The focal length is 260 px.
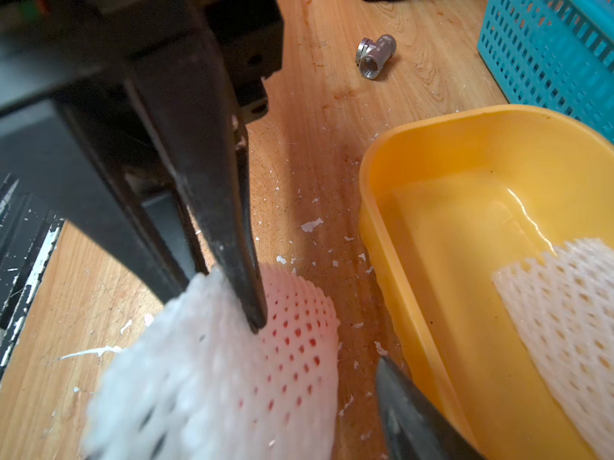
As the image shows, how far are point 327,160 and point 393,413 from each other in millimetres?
213

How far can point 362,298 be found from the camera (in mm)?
201

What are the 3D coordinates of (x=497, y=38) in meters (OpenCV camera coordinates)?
(0.202, -0.191, 0.290)

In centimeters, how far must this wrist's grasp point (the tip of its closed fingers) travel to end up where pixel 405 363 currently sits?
11.8

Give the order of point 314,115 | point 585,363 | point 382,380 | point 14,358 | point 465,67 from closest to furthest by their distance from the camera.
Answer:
point 382,380 < point 585,363 < point 14,358 < point 314,115 < point 465,67

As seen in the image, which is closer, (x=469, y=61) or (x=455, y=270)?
(x=455, y=270)

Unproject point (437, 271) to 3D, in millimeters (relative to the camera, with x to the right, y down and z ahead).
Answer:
(99, 29, 208)

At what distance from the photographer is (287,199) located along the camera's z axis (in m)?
0.24

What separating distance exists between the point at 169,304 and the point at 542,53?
333 millimetres

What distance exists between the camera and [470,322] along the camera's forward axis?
19.3cm

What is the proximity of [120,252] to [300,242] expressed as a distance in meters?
0.16

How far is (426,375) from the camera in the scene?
0.13 m

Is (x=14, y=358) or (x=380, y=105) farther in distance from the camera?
(x=380, y=105)

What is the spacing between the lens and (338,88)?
1.009 feet

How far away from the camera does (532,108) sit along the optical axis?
0.20 metres

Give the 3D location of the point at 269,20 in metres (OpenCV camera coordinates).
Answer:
(-0.011, -0.055, 0.070)

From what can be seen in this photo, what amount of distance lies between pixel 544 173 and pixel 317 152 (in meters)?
0.18

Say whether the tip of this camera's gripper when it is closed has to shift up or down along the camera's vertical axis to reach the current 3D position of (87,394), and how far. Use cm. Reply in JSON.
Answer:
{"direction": "down", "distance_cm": 5.7}

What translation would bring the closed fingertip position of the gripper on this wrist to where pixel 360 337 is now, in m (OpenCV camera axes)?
(0.044, 0.022, 0.092)

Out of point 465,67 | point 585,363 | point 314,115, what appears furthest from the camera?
point 465,67

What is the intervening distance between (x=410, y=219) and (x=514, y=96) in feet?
0.59

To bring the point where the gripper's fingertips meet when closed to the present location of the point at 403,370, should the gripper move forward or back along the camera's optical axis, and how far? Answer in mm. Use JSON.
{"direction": "forward", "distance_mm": 84}

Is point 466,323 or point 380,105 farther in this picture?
point 380,105

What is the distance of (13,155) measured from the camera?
0.159 feet

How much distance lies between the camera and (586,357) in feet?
0.48

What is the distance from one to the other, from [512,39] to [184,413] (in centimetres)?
37.7

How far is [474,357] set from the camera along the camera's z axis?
0.18 meters
